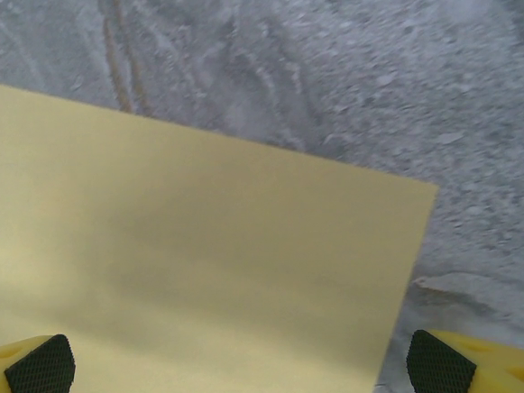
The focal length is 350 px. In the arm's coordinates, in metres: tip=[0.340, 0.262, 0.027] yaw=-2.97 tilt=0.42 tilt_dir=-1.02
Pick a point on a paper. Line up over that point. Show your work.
Paper: at (182, 288)
Spot straight below the gripper: (247, 331)
Offset right in the image ≈ -0.020 m
Offset up in the image ≈ 0.013 m
Image right, in the arm's axes = (cos(yaw), sin(yaw)) = (cos(-2.97), sin(-2.97)) = (-0.985, -0.171)
Image up, in the arm's axes = (-sin(yaw), cos(yaw)) = (0.171, -0.985)
Move = offset right × image right + offset up × image up = -0.020 × (-0.985, -0.171) + 0.013 × (0.171, -0.985) = (0.022, -0.009) m
Goal = tip + move = (0.340, 0.262) + (0.022, -0.009) = (0.362, 0.253) m
Length of the move = √(0.022² + (-0.009)²) = 0.024 m
Lined up to begin with (within 0.02 m)? 0.024 ≥ 0.02, so no
